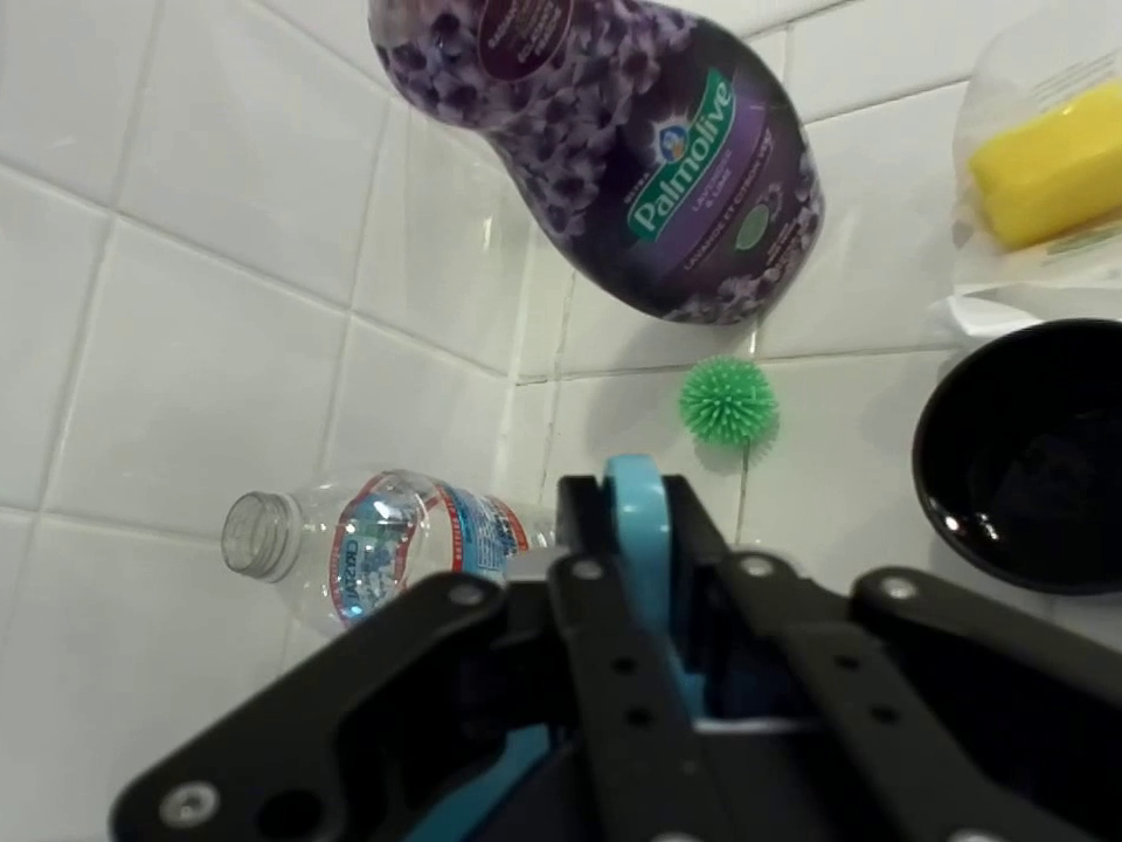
Prompt: What is the distance between the camera and the purple plastic bottle, in meters? No need to be exact.
Response: 0.29

Prompt: What gripper opening do I need for the green spiky ball, in meters? No need to be exact.
Response: 0.04

Prompt: How far does the camera sit from the green spiky ball, in meters? No need to be exact.
Response: 0.35

Prompt: How distant is the green spiky ball at (727, 405) from the purple plastic bottle at (634, 115), in meters? No need to be exact.
Response: 0.13

